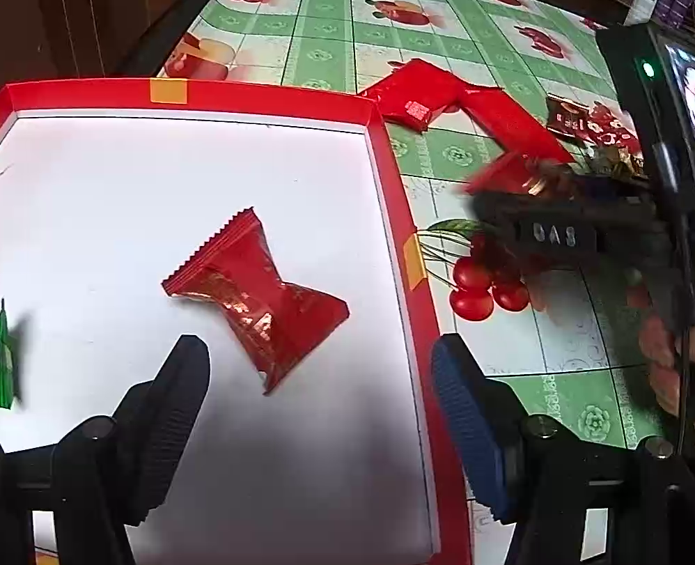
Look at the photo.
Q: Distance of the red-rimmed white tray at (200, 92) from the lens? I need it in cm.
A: Depth: 23.7 cm.
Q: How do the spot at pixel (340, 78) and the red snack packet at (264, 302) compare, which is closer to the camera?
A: The nearer one is the red snack packet at (264, 302).
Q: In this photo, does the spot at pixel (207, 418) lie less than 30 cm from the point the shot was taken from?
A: Yes
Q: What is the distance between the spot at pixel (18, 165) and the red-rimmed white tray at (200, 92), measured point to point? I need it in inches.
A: The distance is about 5.0 in.
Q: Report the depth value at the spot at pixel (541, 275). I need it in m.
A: Looks like 0.236 m.
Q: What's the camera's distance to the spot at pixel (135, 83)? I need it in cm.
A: Approximately 22.4 cm.
